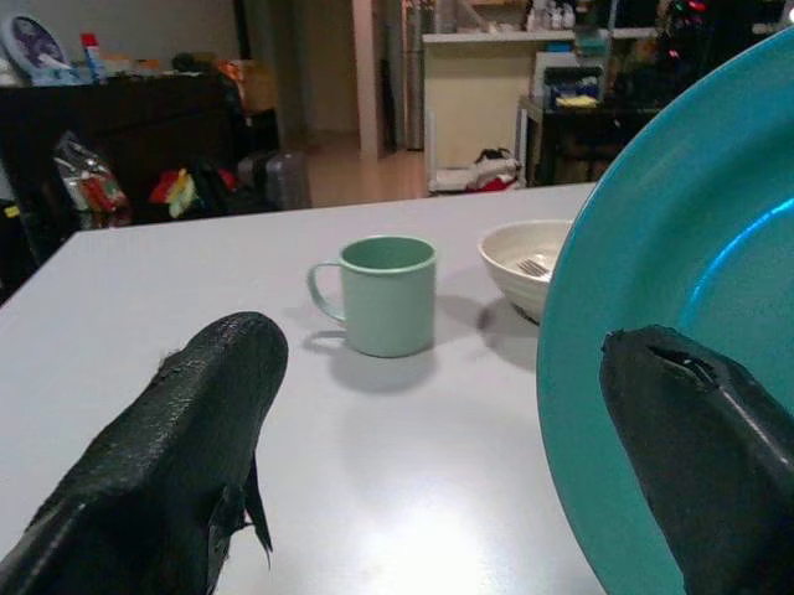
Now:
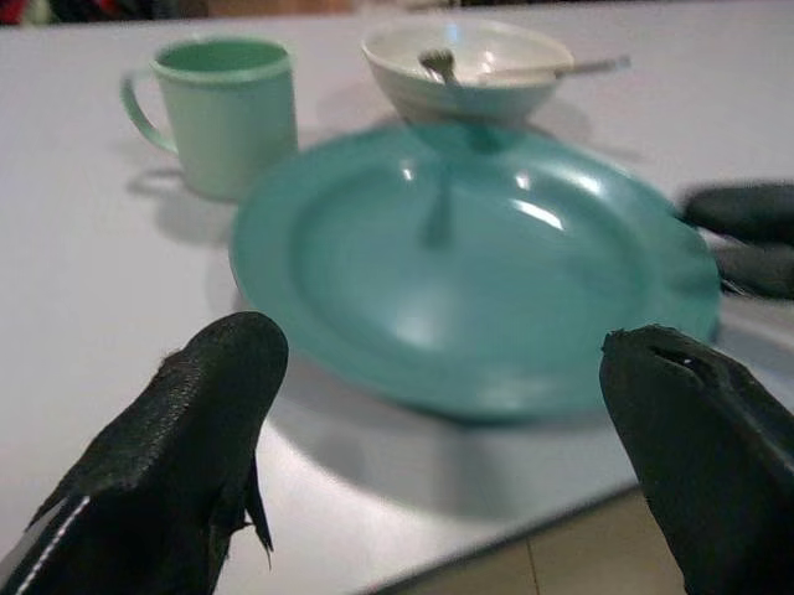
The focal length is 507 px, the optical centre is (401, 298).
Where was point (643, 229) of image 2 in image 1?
hidden
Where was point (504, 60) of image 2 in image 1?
hidden
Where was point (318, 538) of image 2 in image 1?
out of view
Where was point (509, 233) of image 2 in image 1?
hidden
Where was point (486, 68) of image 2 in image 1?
hidden
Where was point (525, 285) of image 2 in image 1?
hidden
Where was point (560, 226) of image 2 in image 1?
hidden
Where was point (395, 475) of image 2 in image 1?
out of view
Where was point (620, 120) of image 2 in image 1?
hidden
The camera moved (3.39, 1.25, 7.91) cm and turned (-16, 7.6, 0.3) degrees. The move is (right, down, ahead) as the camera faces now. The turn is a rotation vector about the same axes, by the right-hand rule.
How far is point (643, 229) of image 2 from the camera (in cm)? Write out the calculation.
In image 1: hidden, so can't triangulate
Depth by eye ≈ 27.4 cm
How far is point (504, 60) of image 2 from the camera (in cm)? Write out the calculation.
In image 1: hidden, so can't triangulate
Depth by eye ≈ 39.8 cm
